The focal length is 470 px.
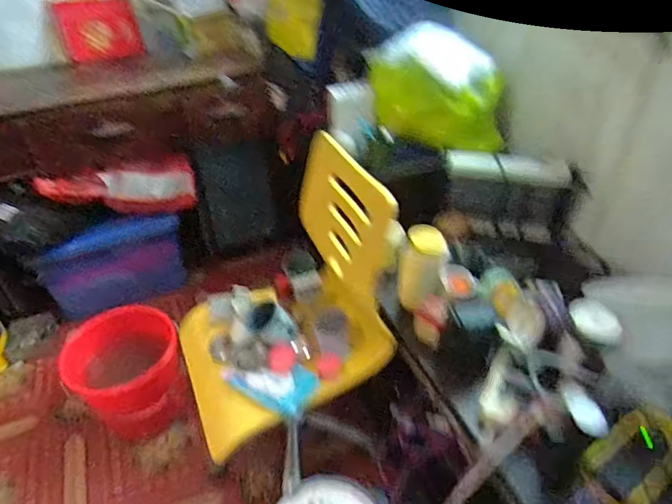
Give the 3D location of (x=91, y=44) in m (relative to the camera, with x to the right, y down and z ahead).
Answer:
(-1.063, -0.906, 2.057)

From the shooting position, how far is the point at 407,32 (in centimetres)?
146.8

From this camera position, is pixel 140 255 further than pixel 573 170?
Yes

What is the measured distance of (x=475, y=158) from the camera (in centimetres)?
134.0

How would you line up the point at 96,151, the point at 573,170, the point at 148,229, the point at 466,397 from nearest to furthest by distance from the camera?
the point at 466,397
the point at 573,170
the point at 96,151
the point at 148,229

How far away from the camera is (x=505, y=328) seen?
101.8 cm

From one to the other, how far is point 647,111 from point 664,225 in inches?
11.39

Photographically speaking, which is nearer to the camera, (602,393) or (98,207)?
(602,393)

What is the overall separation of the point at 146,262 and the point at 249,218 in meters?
0.507

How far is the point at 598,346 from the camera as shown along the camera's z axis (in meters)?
0.948

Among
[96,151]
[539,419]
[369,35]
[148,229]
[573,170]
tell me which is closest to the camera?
[539,419]

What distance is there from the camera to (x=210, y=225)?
6.939 ft

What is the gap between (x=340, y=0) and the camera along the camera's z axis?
158.1cm

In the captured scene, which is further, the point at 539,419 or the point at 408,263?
the point at 408,263

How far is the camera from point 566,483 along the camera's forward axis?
827mm

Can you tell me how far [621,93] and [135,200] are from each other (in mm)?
1728

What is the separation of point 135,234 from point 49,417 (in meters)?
0.775

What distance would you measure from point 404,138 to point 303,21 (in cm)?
65.2

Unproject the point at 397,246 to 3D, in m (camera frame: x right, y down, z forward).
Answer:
(0.152, -0.014, 1.176)

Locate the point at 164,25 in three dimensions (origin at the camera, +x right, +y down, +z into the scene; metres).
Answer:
(-0.735, -0.971, 2.026)

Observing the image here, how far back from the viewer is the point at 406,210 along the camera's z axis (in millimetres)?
1436

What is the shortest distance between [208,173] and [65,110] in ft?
1.845

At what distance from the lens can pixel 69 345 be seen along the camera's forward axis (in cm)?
149.7
